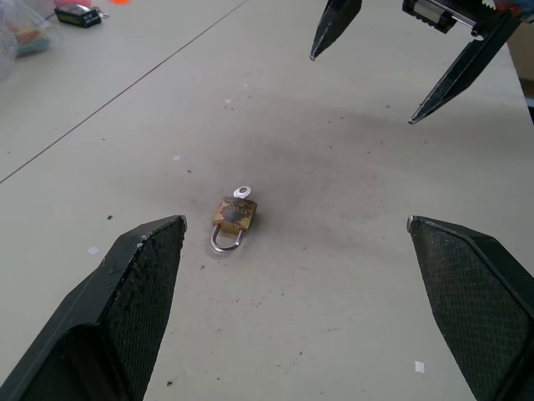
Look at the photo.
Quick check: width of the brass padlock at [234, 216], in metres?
roughly 0.023 metres

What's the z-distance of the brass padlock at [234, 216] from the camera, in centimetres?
roughly 20.6 centimetres

